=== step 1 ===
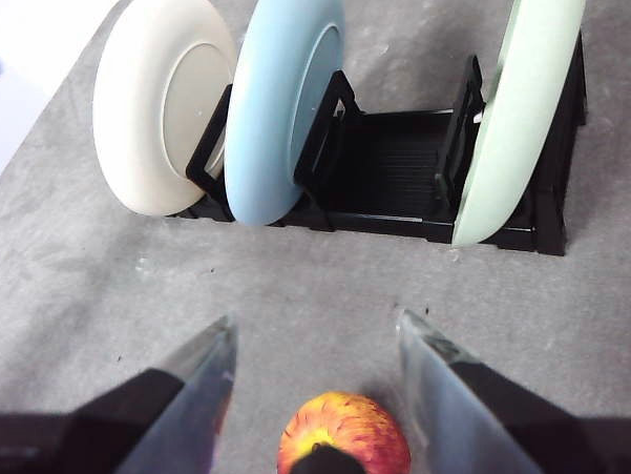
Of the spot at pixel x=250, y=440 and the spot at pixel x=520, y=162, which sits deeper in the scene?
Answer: spot at pixel x=250, y=440
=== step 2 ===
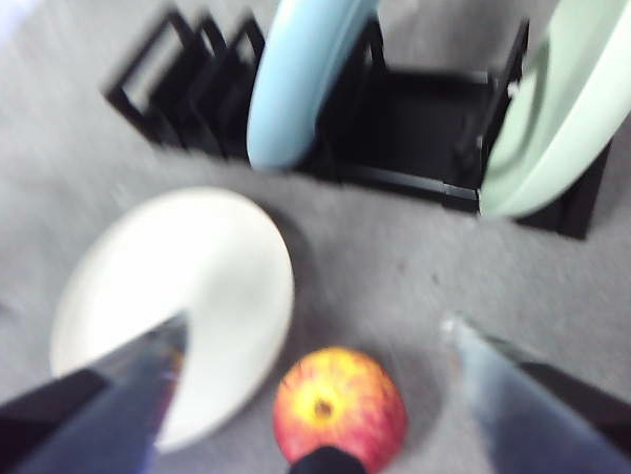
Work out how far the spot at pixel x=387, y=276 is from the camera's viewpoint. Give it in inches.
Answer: 13.2
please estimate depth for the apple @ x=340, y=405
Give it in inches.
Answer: 9.6
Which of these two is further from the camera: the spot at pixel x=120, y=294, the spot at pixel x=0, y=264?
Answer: spot at pixel x=0, y=264
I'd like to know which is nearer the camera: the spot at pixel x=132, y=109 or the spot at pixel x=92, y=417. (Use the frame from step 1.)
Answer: spot at pixel x=92, y=417
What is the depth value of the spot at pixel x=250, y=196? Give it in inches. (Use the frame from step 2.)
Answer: 16.2
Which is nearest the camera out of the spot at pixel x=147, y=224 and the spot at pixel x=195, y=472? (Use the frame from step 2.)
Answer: spot at pixel x=195, y=472
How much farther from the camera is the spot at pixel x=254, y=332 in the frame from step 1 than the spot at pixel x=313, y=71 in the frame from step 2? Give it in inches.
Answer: 5.1
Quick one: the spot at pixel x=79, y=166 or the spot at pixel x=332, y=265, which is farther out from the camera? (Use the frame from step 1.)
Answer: spot at pixel x=79, y=166
